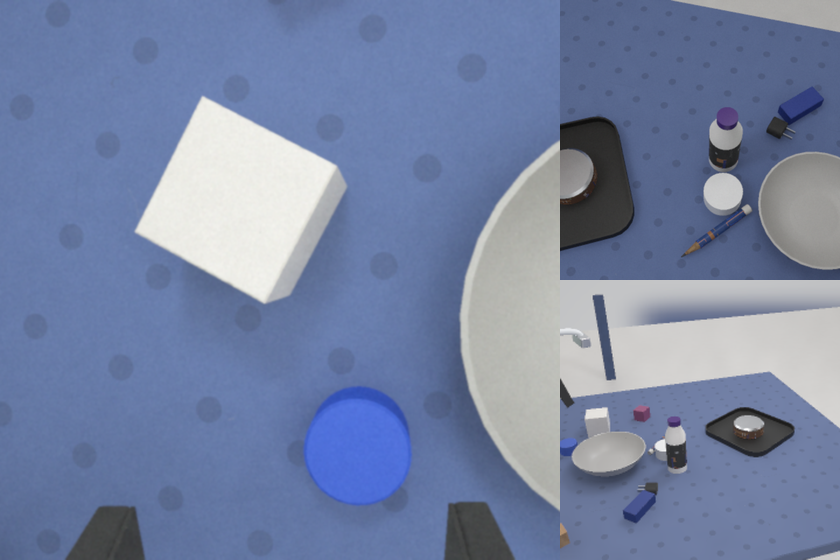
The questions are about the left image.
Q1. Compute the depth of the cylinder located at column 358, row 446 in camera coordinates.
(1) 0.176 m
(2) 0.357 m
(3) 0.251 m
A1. (3) 0.251 m

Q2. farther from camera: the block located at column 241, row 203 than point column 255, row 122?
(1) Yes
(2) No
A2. (2) No

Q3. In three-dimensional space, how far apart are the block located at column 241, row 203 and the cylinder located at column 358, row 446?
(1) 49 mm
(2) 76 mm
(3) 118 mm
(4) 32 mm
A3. (3) 118 mm

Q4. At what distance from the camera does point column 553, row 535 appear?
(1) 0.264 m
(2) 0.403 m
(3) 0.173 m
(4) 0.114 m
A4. (1) 0.264 m

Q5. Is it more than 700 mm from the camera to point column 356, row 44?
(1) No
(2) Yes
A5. (1) No

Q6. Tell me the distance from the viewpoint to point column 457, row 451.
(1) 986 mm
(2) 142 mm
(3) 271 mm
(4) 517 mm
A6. (3) 271 mm

